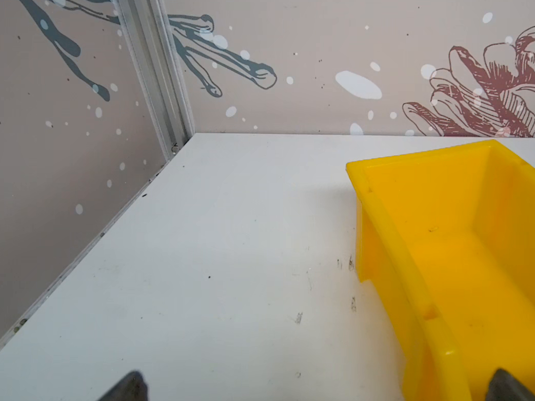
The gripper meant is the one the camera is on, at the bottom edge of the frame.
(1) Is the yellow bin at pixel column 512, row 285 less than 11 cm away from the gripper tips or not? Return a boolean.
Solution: false
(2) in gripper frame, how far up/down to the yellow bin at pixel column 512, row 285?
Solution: down: 8.2 cm
